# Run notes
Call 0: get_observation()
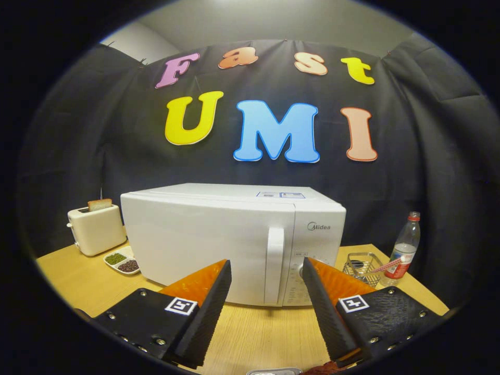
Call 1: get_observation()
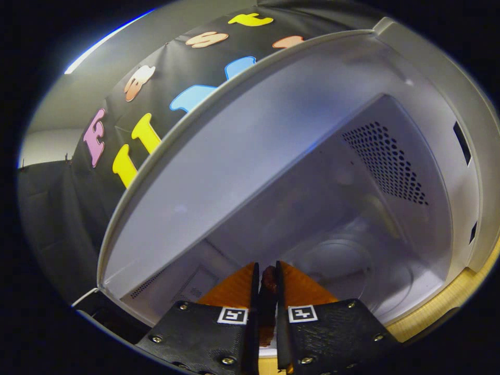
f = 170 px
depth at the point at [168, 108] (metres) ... 0.478
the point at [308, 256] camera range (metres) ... 0.256
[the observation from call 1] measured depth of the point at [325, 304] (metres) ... 0.059
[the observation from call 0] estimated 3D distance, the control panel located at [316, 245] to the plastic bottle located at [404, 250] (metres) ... 0.239
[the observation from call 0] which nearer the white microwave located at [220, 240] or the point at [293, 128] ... white microwave located at [220, 240]
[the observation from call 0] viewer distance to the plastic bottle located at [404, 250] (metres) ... 0.223
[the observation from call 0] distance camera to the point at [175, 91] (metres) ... 0.722
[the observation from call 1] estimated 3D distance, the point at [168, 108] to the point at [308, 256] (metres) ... 0.626
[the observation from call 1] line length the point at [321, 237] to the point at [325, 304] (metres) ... 0.215
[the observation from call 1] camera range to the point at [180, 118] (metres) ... 0.464
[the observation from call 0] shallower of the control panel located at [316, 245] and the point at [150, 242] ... control panel located at [316, 245]
